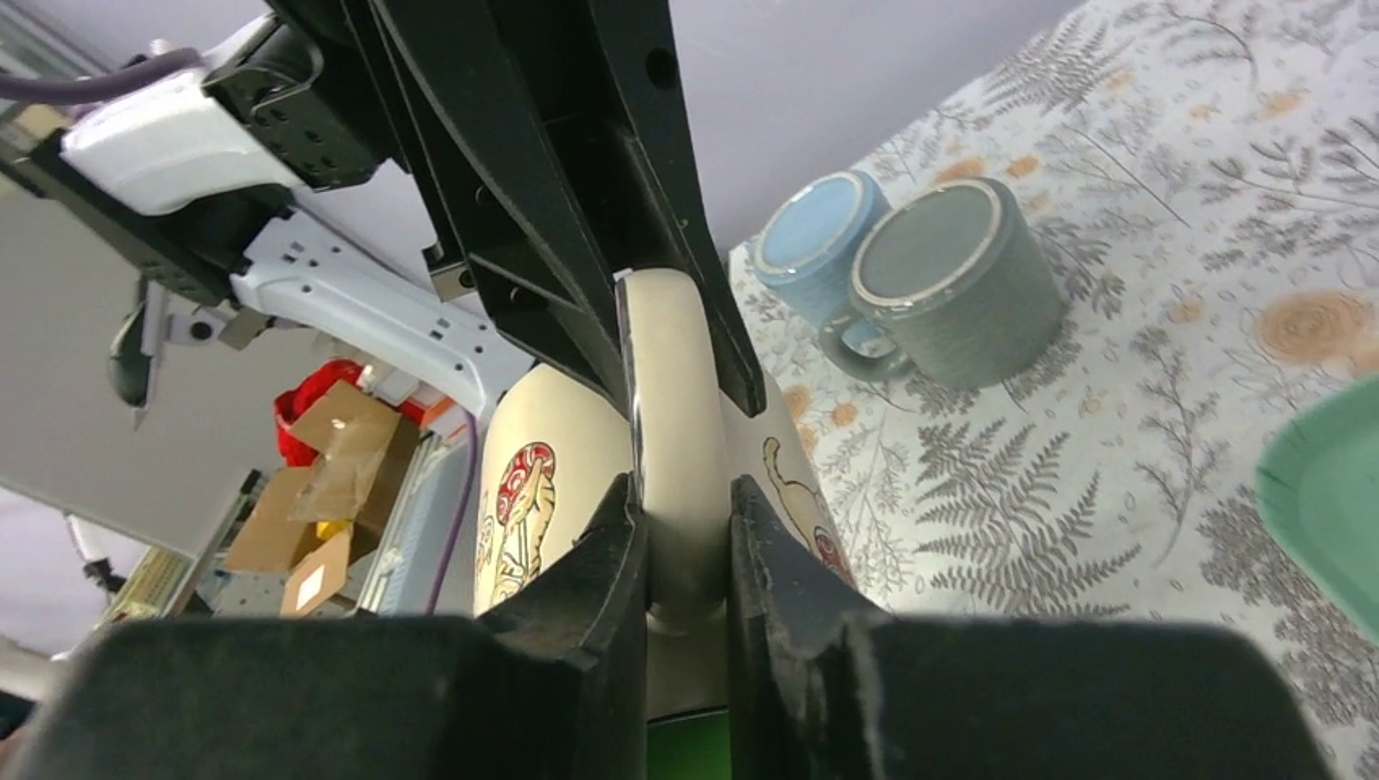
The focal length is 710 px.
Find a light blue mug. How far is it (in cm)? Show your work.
Position in the image: (807, 244)
Edge pixels: (778, 296), (874, 182)
Apparent size = √((874 - 778)² + (296 - 182)²) = 149 px
Real size ≈ 9.8 cm
Depth = focal length · real size / apparent size = 710 · 9.8 / 149 = 46.7 cm
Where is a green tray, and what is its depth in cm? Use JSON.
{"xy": [1319, 463], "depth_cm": 27.8}
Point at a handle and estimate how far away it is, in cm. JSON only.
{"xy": [874, 369], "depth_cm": 46.4}
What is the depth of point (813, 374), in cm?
53.4
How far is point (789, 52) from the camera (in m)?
0.645
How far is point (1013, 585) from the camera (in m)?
0.340
